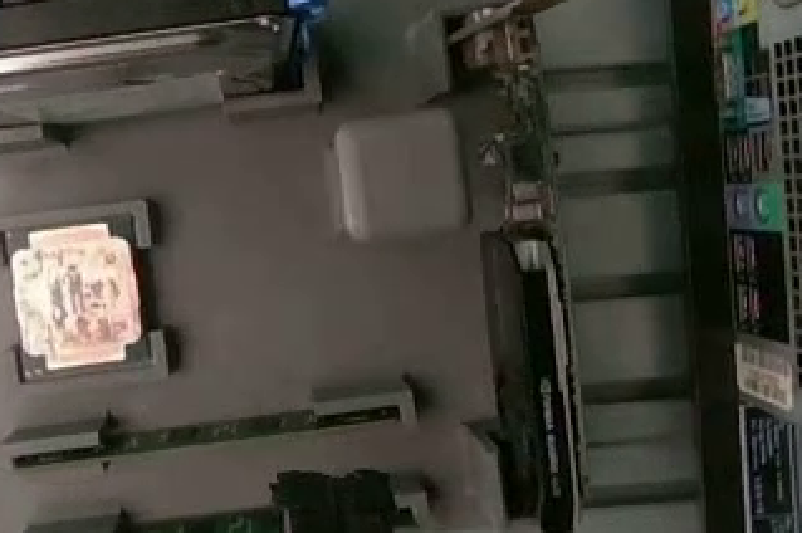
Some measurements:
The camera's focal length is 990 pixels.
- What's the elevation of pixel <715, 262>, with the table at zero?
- 17 mm
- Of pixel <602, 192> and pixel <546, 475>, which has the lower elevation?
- pixel <602, 192>
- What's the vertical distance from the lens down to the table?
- 373 mm
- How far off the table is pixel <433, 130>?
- 145 mm
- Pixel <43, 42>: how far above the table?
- 155 mm
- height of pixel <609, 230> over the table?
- 0 mm
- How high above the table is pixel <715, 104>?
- 21 mm
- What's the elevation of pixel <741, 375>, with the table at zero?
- 21 mm
